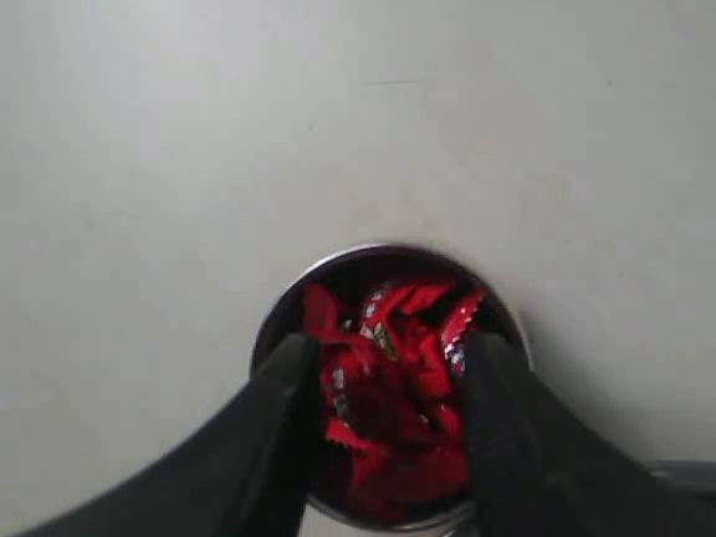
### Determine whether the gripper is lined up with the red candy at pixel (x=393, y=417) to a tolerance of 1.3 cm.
No.

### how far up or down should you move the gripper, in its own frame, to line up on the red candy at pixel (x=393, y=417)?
Down by 29 mm.

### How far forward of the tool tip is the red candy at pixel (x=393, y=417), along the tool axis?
24 mm.

